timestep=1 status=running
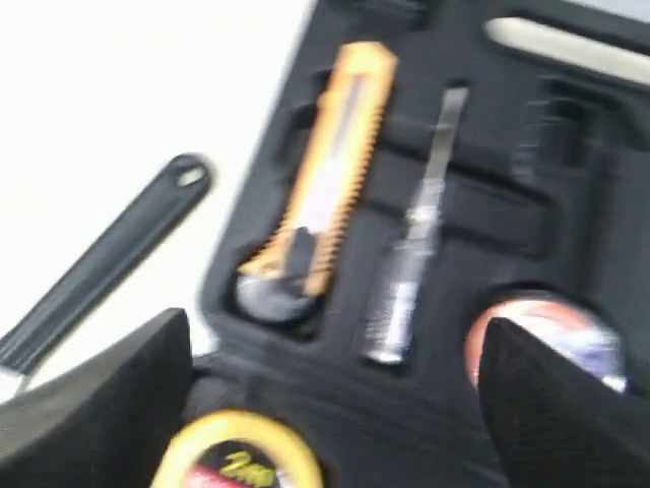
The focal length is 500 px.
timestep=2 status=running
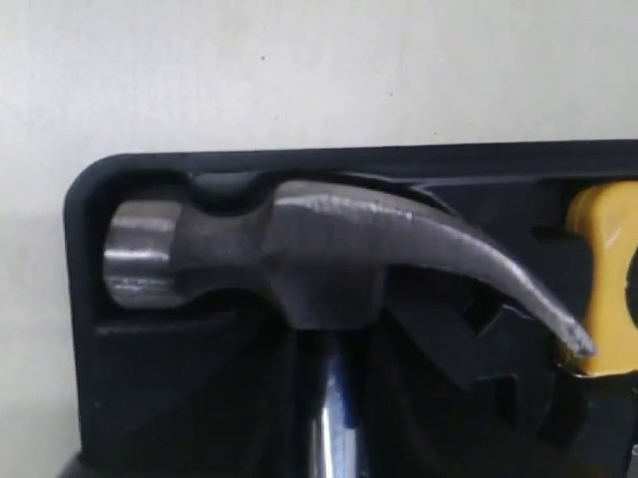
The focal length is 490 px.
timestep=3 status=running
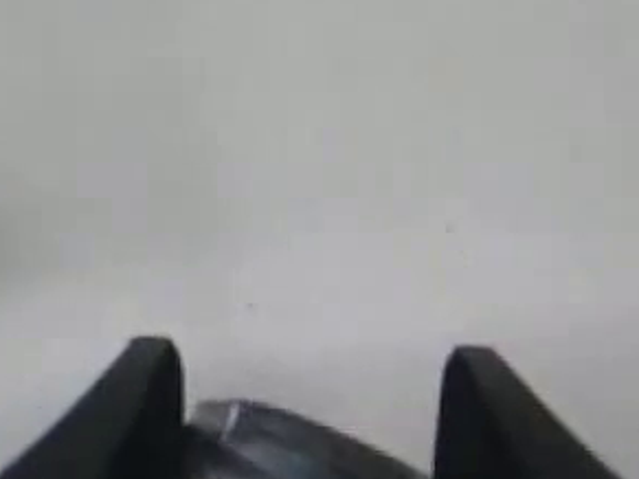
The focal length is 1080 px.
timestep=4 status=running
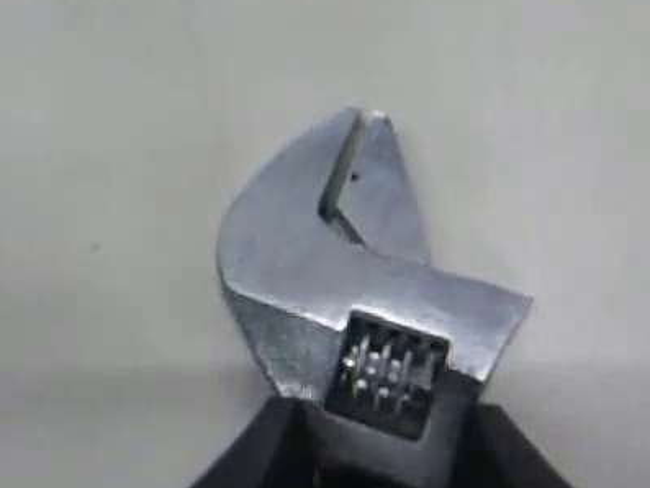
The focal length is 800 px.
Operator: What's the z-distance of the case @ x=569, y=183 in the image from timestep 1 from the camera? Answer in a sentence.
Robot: The image puts the case @ x=569, y=183 in the image from timestep 1 at a depth of 237 mm.
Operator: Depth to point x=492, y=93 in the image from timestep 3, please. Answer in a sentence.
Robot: Point x=492, y=93 in the image from timestep 3 lies at roughly 282 mm from the camera.
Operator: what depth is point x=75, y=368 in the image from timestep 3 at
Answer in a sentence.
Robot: Point x=75, y=368 in the image from timestep 3 sits 265 mm from the camera.
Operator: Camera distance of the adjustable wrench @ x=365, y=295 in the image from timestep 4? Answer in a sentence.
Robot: Seen from the camera, the adjustable wrench @ x=365, y=295 in the image from timestep 4 lies at a depth of 122 mm.
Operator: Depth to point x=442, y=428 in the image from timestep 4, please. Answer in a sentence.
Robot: In camera coordinates, point x=442, y=428 in the image from timestep 4 has a depth of 117 mm.
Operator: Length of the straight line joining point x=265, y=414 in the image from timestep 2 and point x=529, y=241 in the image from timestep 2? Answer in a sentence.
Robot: Point x=265, y=414 in the image from timestep 2 and point x=529, y=241 in the image from timestep 2 are 101 mm apart.
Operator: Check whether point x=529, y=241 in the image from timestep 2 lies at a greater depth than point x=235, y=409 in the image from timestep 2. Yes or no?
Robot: Yes.
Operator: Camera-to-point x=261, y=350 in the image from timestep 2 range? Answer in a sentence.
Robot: The estimated depth of point x=261, y=350 in the image from timestep 2 from the camera is 91 mm.
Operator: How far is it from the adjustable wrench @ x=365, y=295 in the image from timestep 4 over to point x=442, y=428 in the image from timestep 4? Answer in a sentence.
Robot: Measured point to point, the adjustable wrench @ x=365, y=295 in the image from timestep 4 and point x=442, y=428 in the image from timestep 4 are 23 mm apart.
